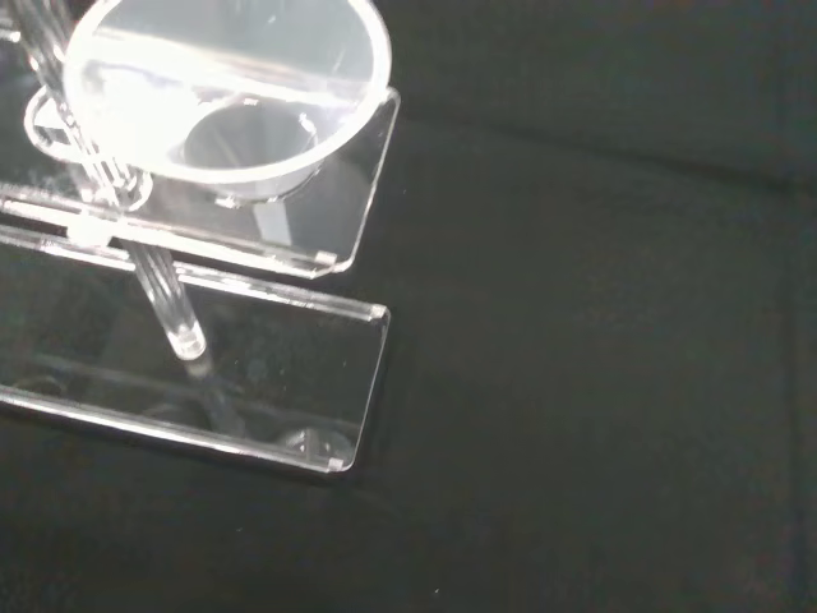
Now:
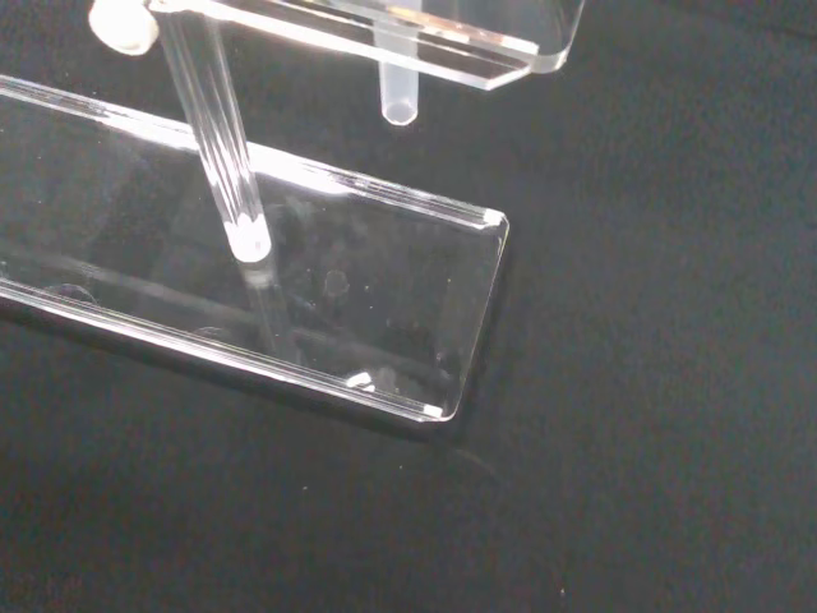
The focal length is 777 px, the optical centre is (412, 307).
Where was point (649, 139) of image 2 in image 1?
[495, 241]
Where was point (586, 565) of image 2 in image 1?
[455, 569]
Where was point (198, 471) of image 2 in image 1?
[155, 525]
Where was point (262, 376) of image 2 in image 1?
[202, 446]
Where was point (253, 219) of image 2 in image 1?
[189, 327]
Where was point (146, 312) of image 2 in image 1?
[108, 404]
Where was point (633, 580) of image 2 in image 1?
[490, 578]
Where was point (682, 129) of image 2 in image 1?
[520, 232]
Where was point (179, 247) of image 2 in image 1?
[132, 350]
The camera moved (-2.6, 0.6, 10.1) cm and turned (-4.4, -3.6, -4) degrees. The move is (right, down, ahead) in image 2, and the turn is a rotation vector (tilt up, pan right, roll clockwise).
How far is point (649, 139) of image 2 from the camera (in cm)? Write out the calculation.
Match in image 1: (495, 241)
Lens distortion: small
Corrected for the turn = (495, 241) rotated by (4.4, 3.6, 4) degrees = (552, 187)
Parallax in x = 552 - 649 = -97 px
Pixels from centre = 552 - 412 = 140 px
Depth = (focal length × move right - pixels from centre × move ahead) / parallax = (777 × (-2.6) - 140 × 10.1) / (-97) = (-2020.2 - 1414) / (-97) = -3434.2 / (-97) = 35.4 cm
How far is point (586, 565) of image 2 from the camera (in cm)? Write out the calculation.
Match in image 1: (455, 569)
Lens distortion: small
Corrected for the turn = (455, 569) rotated by (4.4, 3.6, 4) degrees = (487, 509)
Parallax in x = 487 - 586 = -99 px
Pixels from centre = 487 - 412 = 75 px
Depth = (focal length × move right - pixels from centre × move ahead) / parallax = (777 × (-2.6) - 75 × 10.1) / (-99) = (-2020.2 - 757.5) / (-99) = -2777.7 / (-99) = 28.1 cm
